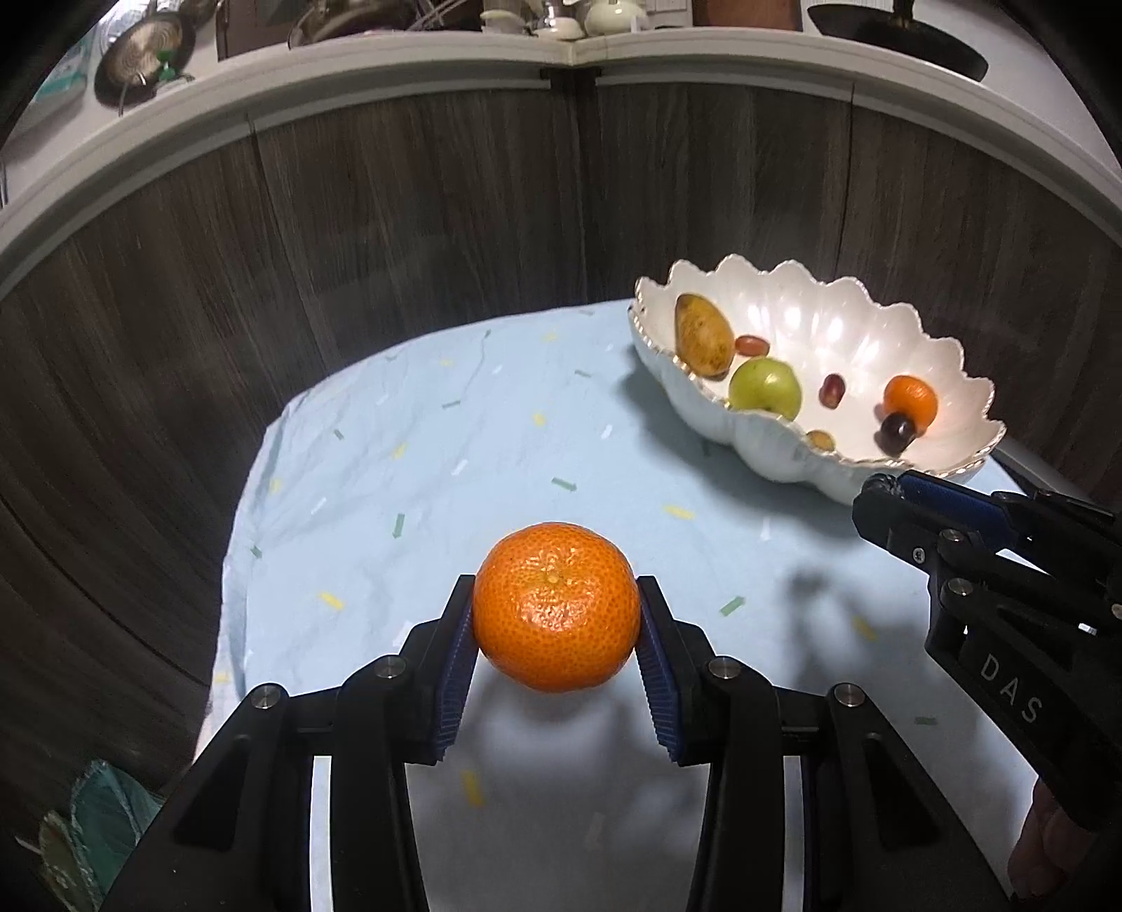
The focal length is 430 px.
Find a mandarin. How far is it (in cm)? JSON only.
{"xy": [555, 600], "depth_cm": 9.4}
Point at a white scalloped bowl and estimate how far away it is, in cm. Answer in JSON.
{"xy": [820, 327], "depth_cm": 32.5}
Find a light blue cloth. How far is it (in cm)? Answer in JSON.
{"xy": [457, 438], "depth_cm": 28.2}
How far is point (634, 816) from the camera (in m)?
0.122
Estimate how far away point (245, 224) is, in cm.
26.4
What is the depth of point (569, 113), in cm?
45.5
